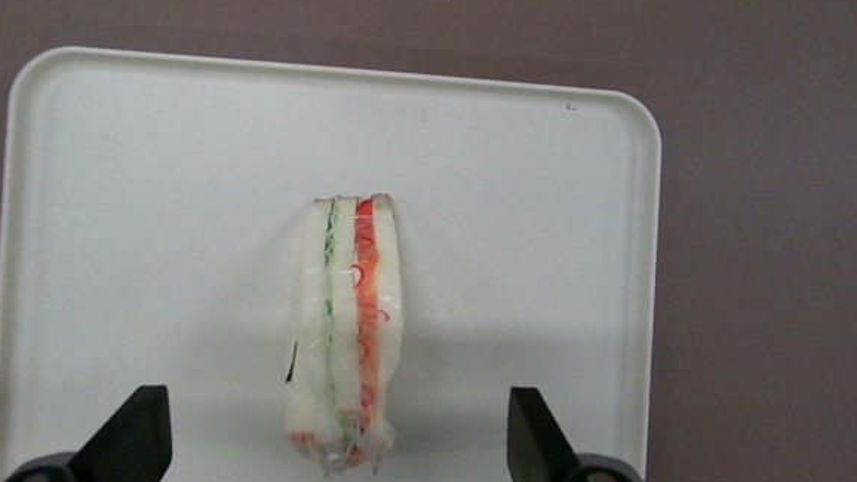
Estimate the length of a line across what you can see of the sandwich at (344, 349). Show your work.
Real size ~ 14.8 cm
Edge pixels: (332, 473), (359, 198)
Apparent size = sqrt((359 - 332)**2 + (473 - 198)**2) = 276 px
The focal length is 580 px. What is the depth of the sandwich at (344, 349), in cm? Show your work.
Distance = focal length * real size / apparent size = 580 * 14.8 / 276 = 31.1 cm
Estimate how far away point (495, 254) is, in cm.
35.1
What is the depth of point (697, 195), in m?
0.369
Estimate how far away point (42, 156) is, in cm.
32.5
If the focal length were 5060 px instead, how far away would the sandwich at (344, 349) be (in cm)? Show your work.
Distance = focal length * real size / apparent size = 5060 * 14.8 / 276 = 271.3 cm
